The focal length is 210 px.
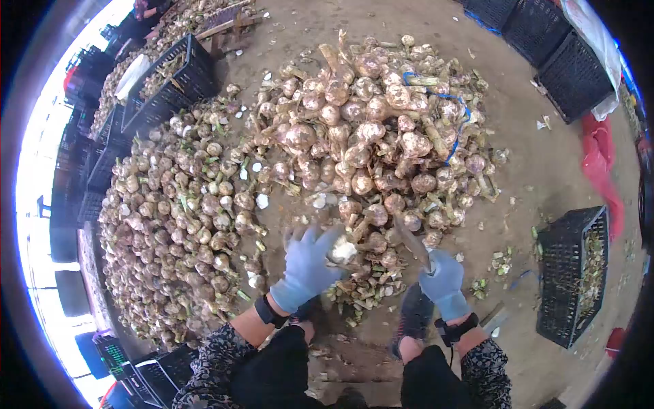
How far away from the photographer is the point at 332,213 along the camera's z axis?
1.889ft

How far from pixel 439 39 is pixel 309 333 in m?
1.18

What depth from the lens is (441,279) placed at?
1.061ft

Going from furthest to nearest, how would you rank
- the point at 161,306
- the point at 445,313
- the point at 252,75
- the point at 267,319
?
the point at 252,75
the point at 161,306
the point at 445,313
the point at 267,319

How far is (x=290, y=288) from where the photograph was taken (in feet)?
1.02

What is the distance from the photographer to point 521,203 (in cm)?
52.5

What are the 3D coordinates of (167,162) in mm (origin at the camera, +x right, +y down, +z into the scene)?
(-589, -133, 543)

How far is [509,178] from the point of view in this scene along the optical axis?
0.54 metres

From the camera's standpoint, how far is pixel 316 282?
1.034ft

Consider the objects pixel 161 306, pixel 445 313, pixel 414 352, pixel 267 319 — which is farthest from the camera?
pixel 161 306

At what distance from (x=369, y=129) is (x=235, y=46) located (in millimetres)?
890

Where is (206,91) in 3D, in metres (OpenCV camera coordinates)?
(-0.547, -0.460, 0.669)

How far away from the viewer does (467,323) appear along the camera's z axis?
27.8cm

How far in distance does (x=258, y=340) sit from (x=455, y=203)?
1.985 ft

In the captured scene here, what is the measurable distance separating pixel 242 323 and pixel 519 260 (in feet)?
2.72

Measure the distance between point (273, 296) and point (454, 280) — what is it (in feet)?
1.03

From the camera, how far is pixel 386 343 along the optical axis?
51.7 centimetres

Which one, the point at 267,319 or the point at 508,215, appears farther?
the point at 508,215

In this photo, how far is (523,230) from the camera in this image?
514 mm

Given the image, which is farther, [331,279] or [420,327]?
[420,327]

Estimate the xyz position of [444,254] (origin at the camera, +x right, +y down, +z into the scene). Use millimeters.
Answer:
(196, 96, 340)

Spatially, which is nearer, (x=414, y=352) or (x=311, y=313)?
(x=414, y=352)

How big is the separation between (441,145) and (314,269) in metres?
0.35
